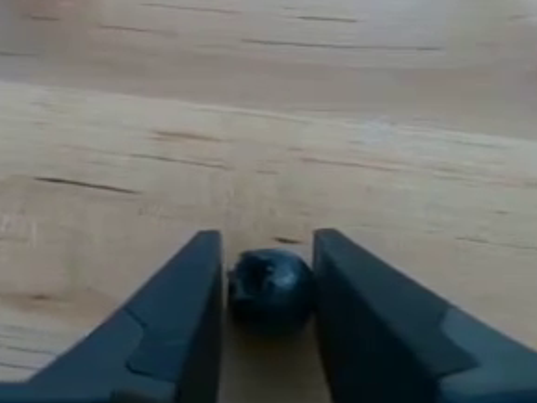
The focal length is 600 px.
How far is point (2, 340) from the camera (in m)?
0.107
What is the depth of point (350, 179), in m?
0.117
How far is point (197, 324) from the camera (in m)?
0.071
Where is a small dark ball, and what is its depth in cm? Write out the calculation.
Position in the image: (272, 283)
Edges: (271, 249), (271, 337)
Span in pixels = 337 - 249 = 88 px
True span ≈ 1.4 cm
Depth = focal length * true span / span in pixels = 600 * 1.4 / 88 = 9.5 cm
